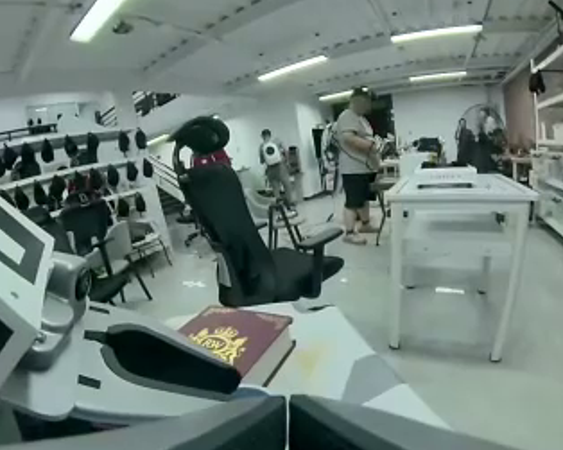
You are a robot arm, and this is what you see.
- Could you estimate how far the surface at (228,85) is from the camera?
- Close to 199.8in.
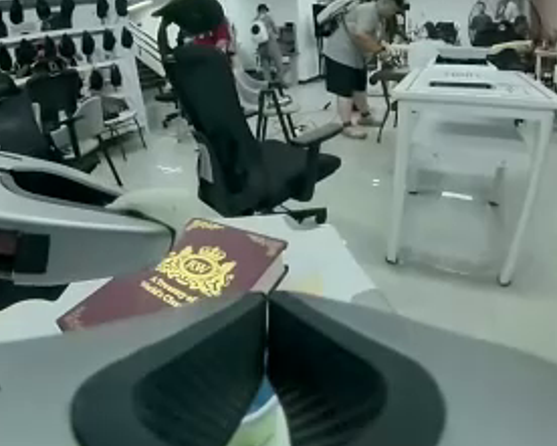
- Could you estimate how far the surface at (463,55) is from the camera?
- Close to 36.9in.
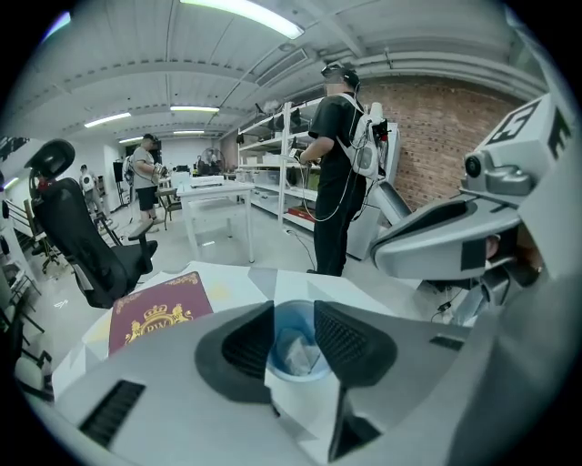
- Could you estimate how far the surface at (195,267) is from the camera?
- Close to 11.2in.
